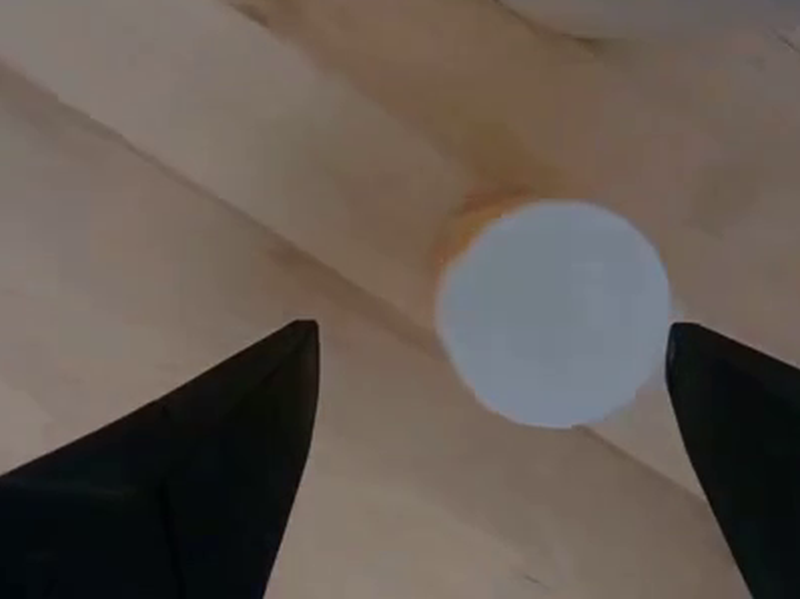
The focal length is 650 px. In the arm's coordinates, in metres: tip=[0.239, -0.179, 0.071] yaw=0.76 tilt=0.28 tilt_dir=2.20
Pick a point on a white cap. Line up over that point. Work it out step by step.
White cap: at (554, 313)
Going straight down, the gripper lands at: (494, 333)
Error right in the image ≈ 0.012 m
Error up in the image ≈ 0.004 m
Image right, in the arm's axes = (cos(yaw), sin(yaw)) = (cos(0.76), sin(0.76)) = (0.725, 0.689)
Image up, in the arm's axes = (-sin(yaw), cos(yaw)) = (-0.689, 0.725)
Move = error right × image right + error up × image up = 0.012 × (0.725, 0.689) + 0.004 × (-0.689, 0.725) = (0.006, 0.011) m
New position = tip + move = (0.239, -0.179) + (0.006, 0.011) = (0.245, -0.168) m
Length of the move = √(0.006² + 0.011²) = 0.013 m
Lined up before the move (within 0.02 m)? 0.013 < 0.02, so yes
